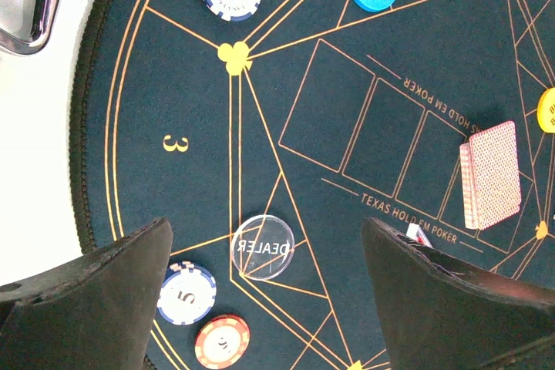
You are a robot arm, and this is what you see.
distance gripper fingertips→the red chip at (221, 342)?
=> Around 14.2 centimetres
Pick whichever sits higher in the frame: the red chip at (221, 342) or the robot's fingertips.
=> The robot's fingertips
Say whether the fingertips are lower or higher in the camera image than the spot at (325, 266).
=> Higher
